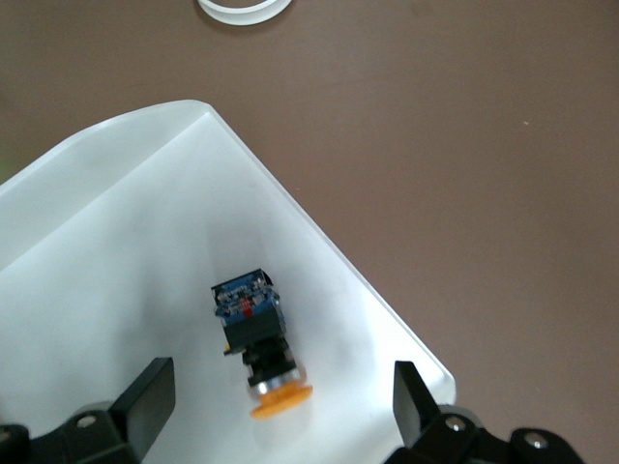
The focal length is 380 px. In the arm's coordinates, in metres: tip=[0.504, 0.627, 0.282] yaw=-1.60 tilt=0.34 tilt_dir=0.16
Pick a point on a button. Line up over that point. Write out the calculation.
Button: pixel (253, 335)
Spot straight below the gripper: (302, 352)
Offset right in the image ~ -0.026 m
Offset up in the image ~ 0.012 m
Image right, in the arm's axes = (cos(yaw), sin(yaw)) = (cos(-1.60), sin(-1.60)) = (-0.029, -1.000)
Image up, in the arm's axes = (-sin(yaw), cos(yaw)) = (1.000, -0.029)
Move = offset right * image right + offset up * image up = -0.026 * (-0.029, -1.000) + 0.012 * (1.000, -0.029) = (0.013, 0.026) m
Goal = tip + move = (0.504, 0.627) + (0.013, 0.026) = (0.517, 0.653) m
Distance to move = sqrt(0.013**2 + 0.026**2) = 0.029 m
Lined up before the move (within 0.02 m)? 0.029 >= 0.02, so no
